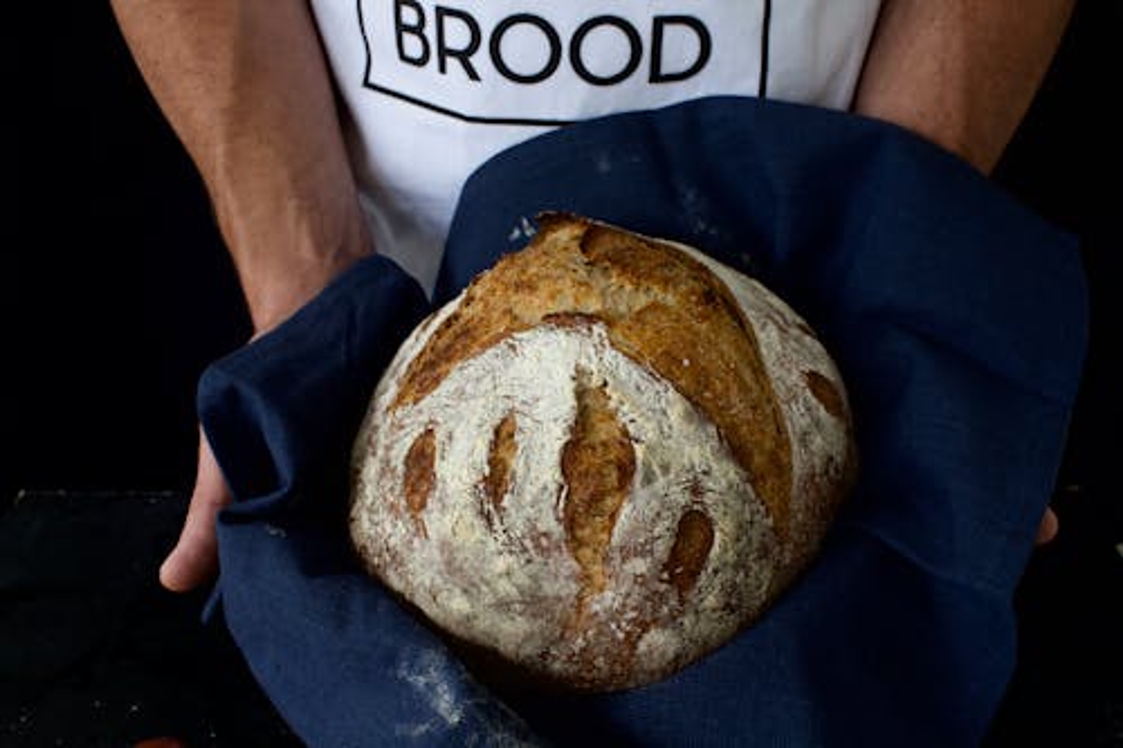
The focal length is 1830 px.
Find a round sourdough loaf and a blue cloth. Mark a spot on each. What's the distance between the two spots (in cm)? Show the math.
Round sourdough loaf: at (603, 459), depth ~ 82.7 cm
Blue cloth: at (901, 356), depth ~ 89.3 cm
Offset in the image plane ~ 15.5 cm
Depth offset = 89.3 - 82.7 = 6.6 cm
Straight-line distance = sqrt(offset in the image plane**2 + depth offset**2) = sqrt(15.5**2 + 6.6**2) = 16.8 cm
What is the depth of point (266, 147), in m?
1.044
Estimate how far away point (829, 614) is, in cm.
83.3
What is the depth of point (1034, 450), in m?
0.866
